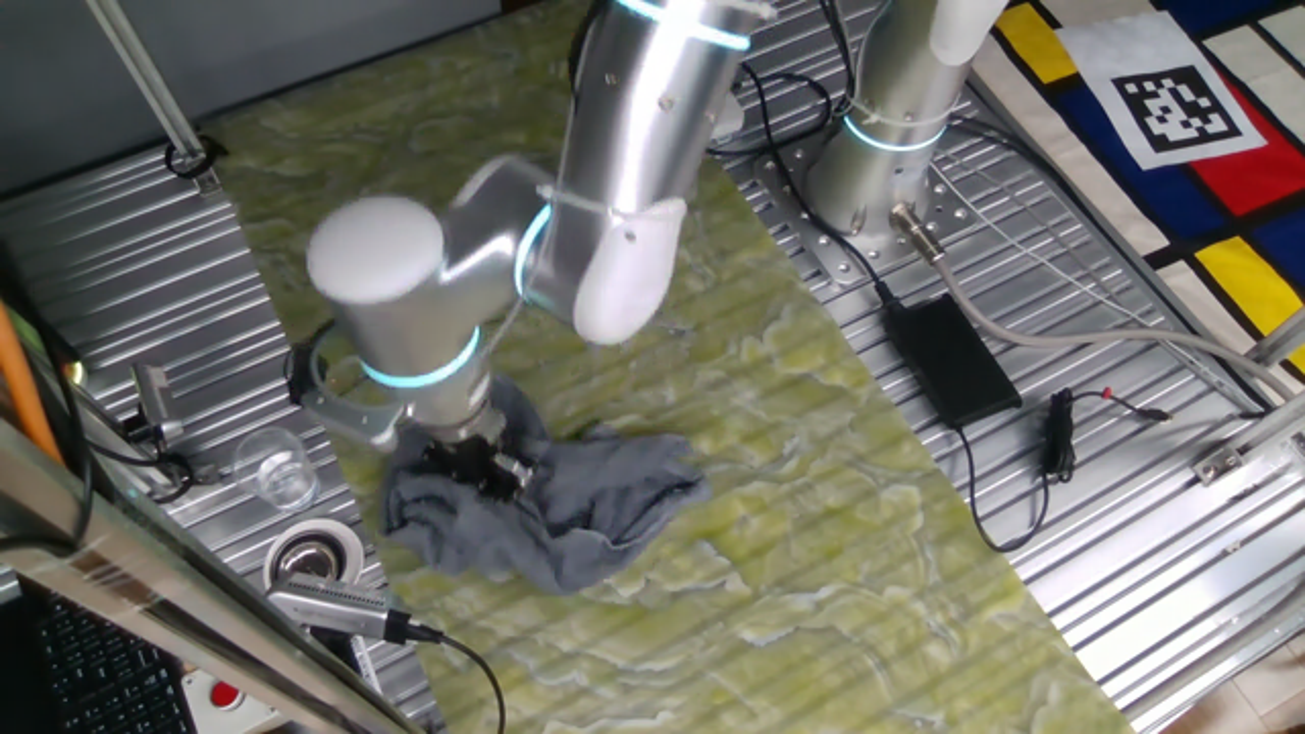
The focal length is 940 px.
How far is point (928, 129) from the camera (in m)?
1.059
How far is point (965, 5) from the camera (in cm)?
87.9
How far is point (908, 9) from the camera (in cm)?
92.6
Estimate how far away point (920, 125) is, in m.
1.047
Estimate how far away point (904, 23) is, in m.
0.945
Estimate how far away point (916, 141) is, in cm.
107.4
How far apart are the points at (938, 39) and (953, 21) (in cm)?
3.4
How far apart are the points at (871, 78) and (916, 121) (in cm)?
7.1
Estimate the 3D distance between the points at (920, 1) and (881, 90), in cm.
12.8
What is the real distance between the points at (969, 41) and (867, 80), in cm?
11.7
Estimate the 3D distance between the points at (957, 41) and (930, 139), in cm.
16.1
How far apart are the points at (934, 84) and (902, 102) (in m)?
0.040
